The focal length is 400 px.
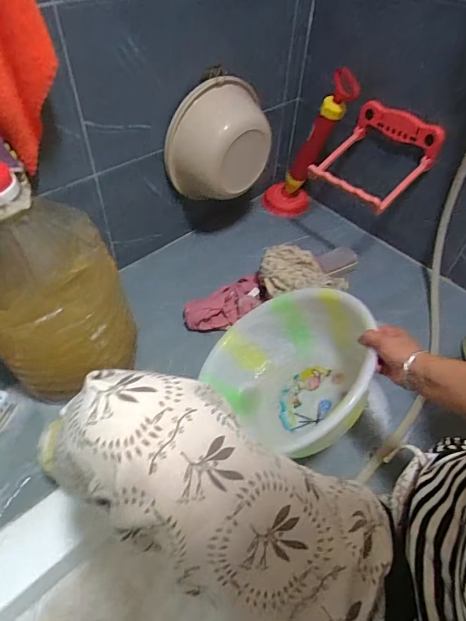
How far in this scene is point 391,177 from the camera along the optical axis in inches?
42.66

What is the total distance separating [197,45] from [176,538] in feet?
3.672

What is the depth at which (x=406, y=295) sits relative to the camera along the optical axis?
1093mm

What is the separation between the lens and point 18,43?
593mm

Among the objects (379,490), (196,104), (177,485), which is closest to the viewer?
(177,485)

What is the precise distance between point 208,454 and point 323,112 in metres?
0.984

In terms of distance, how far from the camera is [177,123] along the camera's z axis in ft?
2.901

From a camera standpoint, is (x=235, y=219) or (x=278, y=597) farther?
(x=235, y=219)

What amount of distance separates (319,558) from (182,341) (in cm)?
71.2

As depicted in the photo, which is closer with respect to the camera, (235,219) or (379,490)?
(379,490)

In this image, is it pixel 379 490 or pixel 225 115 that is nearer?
pixel 379 490

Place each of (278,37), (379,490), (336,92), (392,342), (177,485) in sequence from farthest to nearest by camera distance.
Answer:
(278,37), (336,92), (379,490), (392,342), (177,485)

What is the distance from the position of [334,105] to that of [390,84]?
0.146 m

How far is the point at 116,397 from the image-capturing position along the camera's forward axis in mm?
277

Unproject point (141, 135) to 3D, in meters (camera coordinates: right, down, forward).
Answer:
(-0.205, -0.393, 0.908)

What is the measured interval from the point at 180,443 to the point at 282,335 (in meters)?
0.611

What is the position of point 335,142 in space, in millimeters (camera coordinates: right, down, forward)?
(290, -474, 1142)

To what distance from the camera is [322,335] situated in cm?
85.1

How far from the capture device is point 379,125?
103.3 centimetres

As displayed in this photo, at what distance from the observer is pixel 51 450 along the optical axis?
0.651 metres

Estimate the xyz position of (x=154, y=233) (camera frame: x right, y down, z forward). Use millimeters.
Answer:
(-212, -207, 1089)

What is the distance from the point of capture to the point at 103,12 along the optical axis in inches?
28.15

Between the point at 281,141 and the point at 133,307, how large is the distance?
72.2cm
